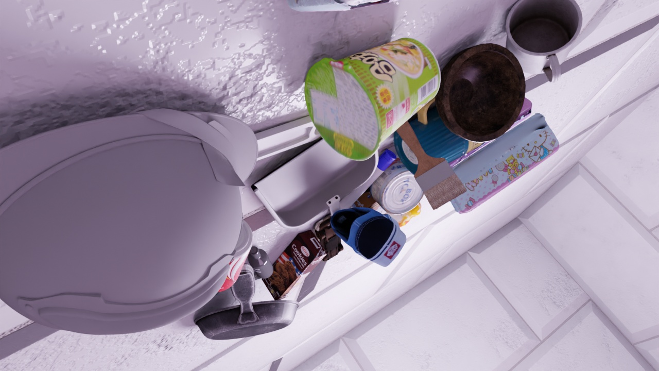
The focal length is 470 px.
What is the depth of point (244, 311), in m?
0.746
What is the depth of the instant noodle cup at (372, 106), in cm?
45.6
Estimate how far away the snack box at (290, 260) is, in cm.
82.9
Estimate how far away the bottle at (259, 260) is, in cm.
73.1
